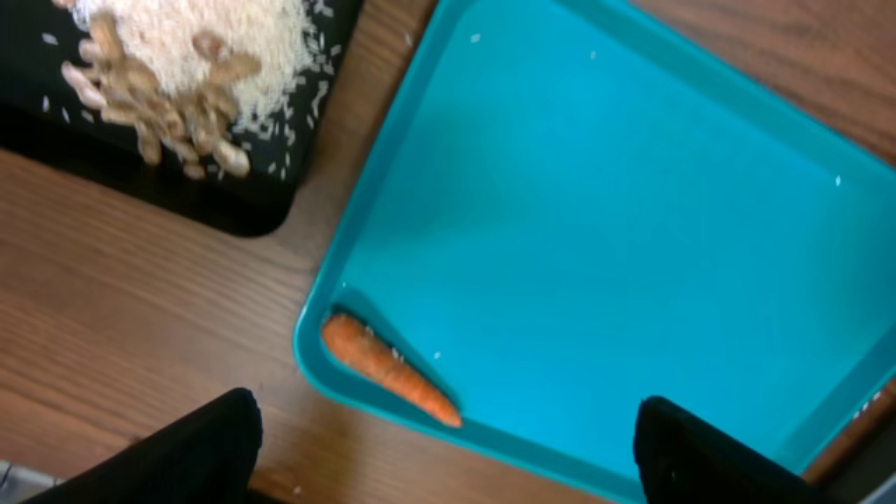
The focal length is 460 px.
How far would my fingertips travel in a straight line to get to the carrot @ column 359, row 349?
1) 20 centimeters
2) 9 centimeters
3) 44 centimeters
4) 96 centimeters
1)
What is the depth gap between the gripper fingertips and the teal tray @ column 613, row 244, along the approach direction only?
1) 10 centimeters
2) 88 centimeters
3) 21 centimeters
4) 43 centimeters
3)
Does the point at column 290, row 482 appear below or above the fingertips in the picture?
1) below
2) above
1)
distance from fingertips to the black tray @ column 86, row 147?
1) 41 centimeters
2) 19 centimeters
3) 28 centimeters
3)
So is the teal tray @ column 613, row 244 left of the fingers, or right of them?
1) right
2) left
1)
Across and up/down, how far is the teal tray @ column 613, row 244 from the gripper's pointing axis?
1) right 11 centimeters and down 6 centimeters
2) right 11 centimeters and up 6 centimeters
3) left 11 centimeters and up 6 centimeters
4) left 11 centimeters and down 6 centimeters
1)
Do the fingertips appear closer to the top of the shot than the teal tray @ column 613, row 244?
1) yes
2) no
2)
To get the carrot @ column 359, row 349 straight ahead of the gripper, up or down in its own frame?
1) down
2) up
1)
